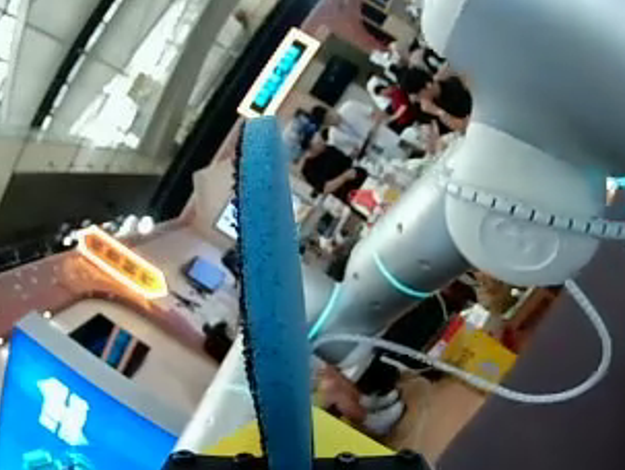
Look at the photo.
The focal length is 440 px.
**Question:** What's the distance to point column 3, row 415 from the camera position? No need to be exact. Tell me briefly.
**Answer:** Close to 1.1 m.

**Question:** Quick one: depth of point column 135, row 153? No need to be exact. Answer in a sentence.
**Answer:** It's roughly 6.0 m from the lens.

**Question:** Which object has the greater depth, point column 83, row 124 or point column 211, row 104? Answer in a sentence.
**Answer:** Point column 211, row 104 sits farther back.

**Question:** What's the range from the camera to point column 415, row 435? No need to be exact. Answer in a sentence.
**Answer:** It's about 2.3 m away.

**Question:** Nearer to camera: point column 75, row 396, or point column 122, row 324? Answer in a sentence.
**Answer:** Pretty sure it's point column 75, row 396.

